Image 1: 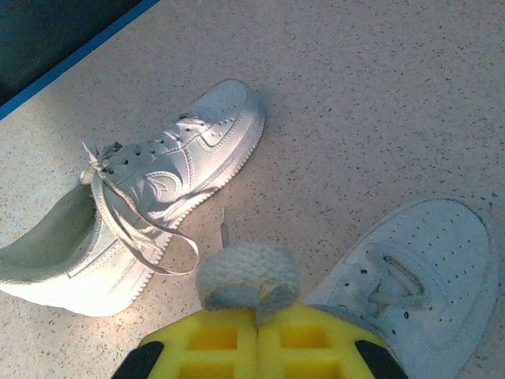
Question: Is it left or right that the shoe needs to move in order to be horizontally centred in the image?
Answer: right

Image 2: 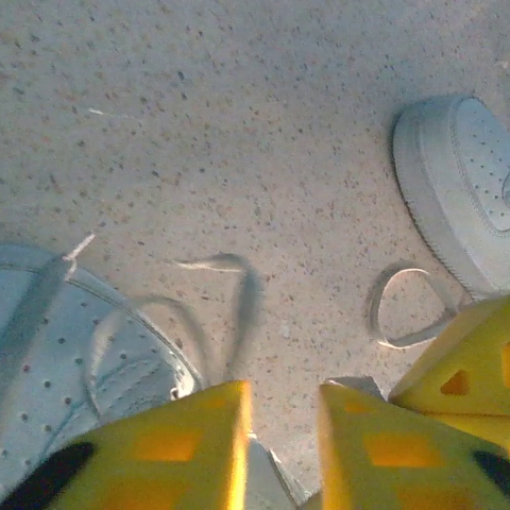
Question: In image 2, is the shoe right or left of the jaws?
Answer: right

